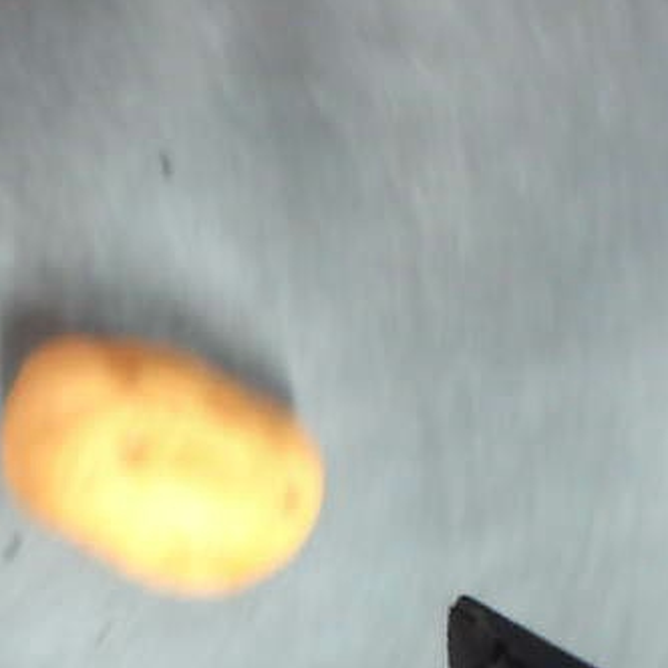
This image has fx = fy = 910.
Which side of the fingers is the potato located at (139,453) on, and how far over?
1.7 centimetres to the left

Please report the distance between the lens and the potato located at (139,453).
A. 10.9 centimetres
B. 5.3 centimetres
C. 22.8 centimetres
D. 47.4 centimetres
C. 22.8 centimetres

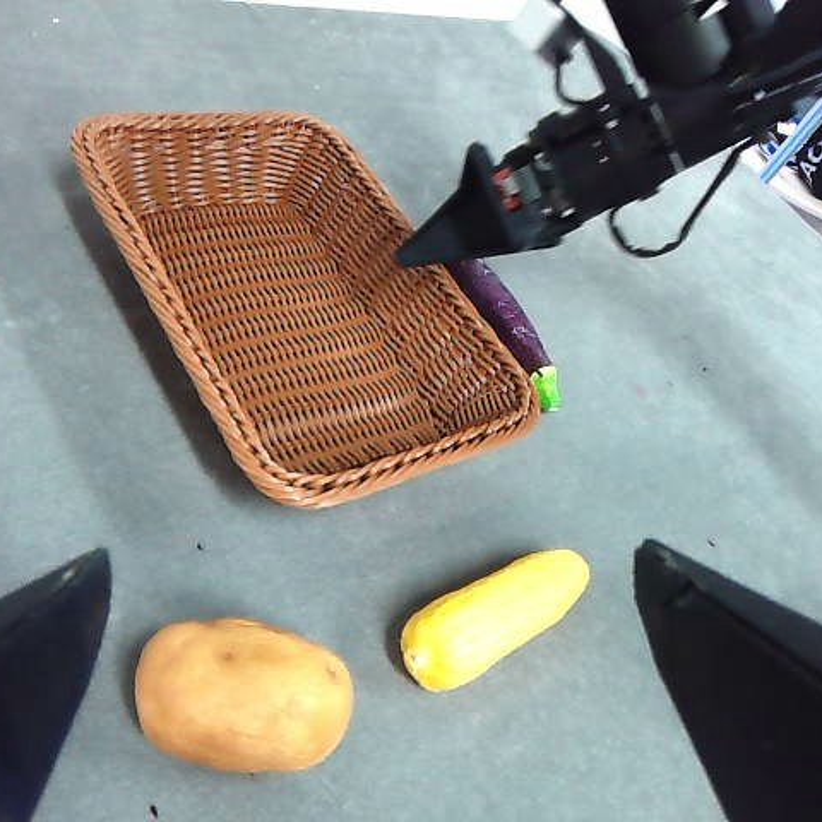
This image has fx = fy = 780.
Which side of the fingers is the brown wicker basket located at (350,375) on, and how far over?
1.7 centimetres to the left

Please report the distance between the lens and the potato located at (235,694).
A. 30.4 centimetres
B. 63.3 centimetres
A. 30.4 centimetres

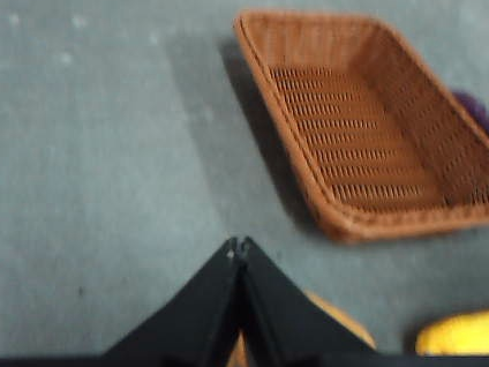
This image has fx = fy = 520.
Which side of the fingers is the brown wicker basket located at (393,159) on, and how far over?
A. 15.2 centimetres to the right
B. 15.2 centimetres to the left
A. 15.2 centimetres to the right

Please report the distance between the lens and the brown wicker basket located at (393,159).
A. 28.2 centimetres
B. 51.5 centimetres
B. 51.5 centimetres

